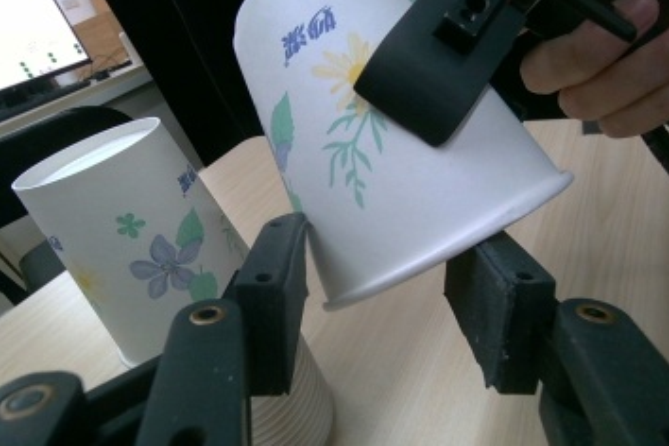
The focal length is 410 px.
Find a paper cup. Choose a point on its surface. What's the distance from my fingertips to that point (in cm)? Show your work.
Where the fingertips would meet: at (373, 246), depth ≈ 11.4 cm
Paper cup: at (148, 242), depth ≈ 14.0 cm
Forward = object depth - fingertip depth = 14.0 - 11.4 = 2.6 cm
Right of the fingertips ≈ -7.5 cm
Down from the fingertips ≈ 0.1 cm
Straight-line distance = √(forward² + right² + down²) = √(2.6² + (-7.5)² + 0.1²) = 7.9 cm
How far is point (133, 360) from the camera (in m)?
0.16
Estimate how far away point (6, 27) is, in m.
1.53
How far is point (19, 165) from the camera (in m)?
0.85
